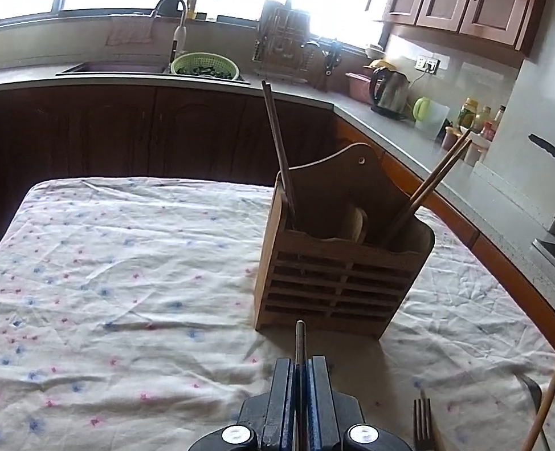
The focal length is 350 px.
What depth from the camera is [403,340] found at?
0.37 meters

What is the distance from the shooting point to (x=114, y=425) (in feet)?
0.71

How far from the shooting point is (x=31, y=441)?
0.586 feet

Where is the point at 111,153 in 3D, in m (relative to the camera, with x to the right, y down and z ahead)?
(-0.670, -0.309, 1.301)

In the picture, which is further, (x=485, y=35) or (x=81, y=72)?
(x=81, y=72)

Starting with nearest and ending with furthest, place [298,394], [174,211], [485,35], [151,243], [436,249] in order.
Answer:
[298,394], [151,243], [174,211], [436,249], [485,35]

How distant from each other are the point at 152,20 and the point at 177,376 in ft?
5.90

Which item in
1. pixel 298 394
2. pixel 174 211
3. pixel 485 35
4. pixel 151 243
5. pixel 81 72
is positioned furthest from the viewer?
pixel 81 72

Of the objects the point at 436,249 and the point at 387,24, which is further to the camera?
the point at 387,24

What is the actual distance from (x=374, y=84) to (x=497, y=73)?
56.8 cm

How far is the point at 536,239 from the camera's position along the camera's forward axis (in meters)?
0.62

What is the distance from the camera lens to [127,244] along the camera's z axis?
40.8 centimetres

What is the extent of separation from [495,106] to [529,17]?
503 millimetres

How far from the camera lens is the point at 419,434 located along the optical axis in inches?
10.26

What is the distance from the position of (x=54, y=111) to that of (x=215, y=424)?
135.9cm

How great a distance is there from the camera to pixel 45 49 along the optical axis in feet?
4.62

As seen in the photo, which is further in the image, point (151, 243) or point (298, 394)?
point (151, 243)

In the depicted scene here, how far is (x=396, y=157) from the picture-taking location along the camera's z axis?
0.99m

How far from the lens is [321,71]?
1.69 metres

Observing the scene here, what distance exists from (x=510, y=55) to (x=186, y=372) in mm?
1358

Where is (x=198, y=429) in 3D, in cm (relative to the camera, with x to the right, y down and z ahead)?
(-6.3, 15.3, 23.2)

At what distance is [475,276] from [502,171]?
611 millimetres

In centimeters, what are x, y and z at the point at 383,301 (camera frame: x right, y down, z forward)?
(10.5, 7.4, 33.5)
